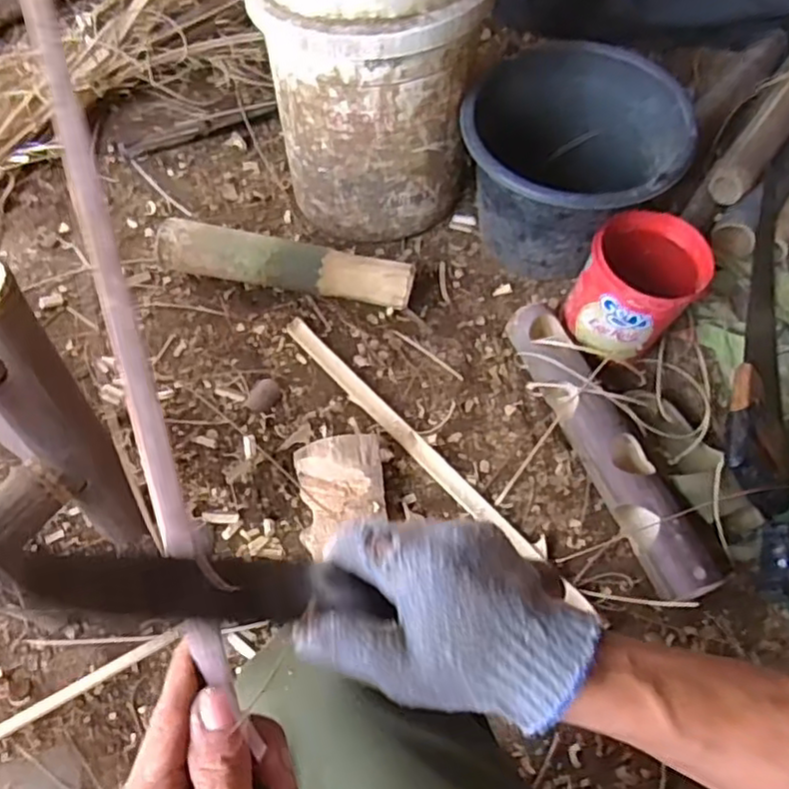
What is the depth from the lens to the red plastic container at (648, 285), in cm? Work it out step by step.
Edge pixels: (690, 224), (575, 341)
Actual size across the view ≈ 21.7 cm
Size in pixels = √((690 - 575)² + (341 - 224)²) = 164 px
Focal length ≈ 670 px
Depth = focal length × actual size / size in pixels = 670 × 21.7 / 164 = 88.7 cm
